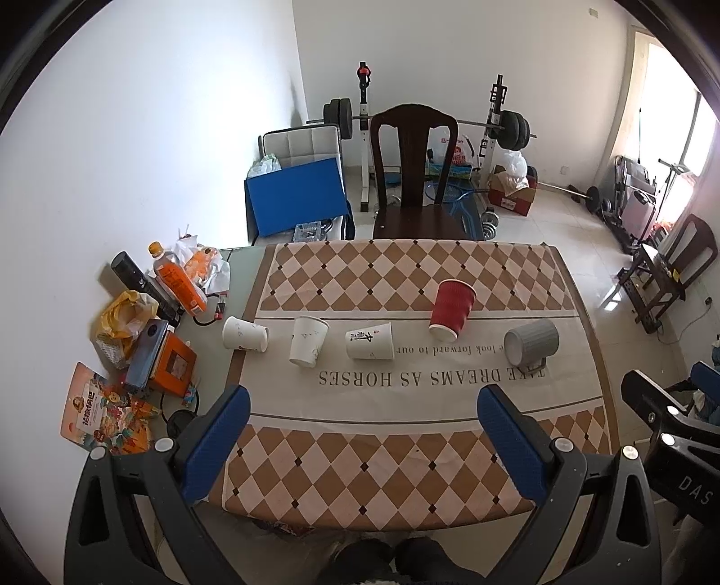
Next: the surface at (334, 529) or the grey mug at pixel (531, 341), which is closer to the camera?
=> surface at (334, 529)
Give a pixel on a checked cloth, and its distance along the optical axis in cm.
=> (405, 269), 70.0 centimeters
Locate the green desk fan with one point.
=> Not in the image
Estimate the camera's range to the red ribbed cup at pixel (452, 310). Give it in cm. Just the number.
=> 54.4
